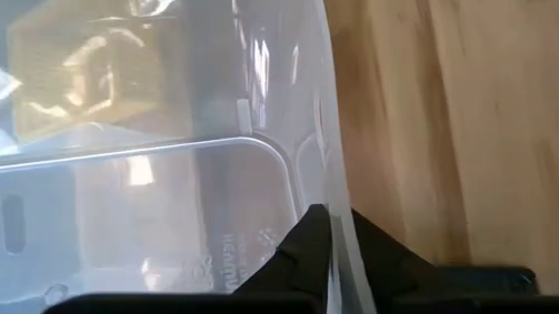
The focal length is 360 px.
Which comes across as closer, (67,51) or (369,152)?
(67,51)

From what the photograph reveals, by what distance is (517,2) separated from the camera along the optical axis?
228 millimetres

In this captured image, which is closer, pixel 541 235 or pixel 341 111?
pixel 541 235

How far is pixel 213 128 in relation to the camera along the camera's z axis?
22.3cm

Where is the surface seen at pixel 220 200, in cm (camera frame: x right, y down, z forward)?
(-3.4, 2.5, 21.2)

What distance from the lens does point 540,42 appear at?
0.221 metres

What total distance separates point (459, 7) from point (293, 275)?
257 millimetres

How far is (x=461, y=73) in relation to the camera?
0.247m

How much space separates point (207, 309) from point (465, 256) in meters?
0.261

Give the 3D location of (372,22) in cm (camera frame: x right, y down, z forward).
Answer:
(7.4, -10.7, 28.1)

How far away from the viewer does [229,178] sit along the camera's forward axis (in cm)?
21.4

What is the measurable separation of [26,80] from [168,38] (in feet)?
0.301

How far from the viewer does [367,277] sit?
69 mm

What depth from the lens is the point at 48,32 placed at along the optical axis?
0.231 metres

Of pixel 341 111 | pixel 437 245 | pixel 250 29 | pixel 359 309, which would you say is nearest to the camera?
pixel 359 309

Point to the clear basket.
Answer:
(330, 198)

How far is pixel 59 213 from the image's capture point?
220 millimetres

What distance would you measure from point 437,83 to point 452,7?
0.181 feet
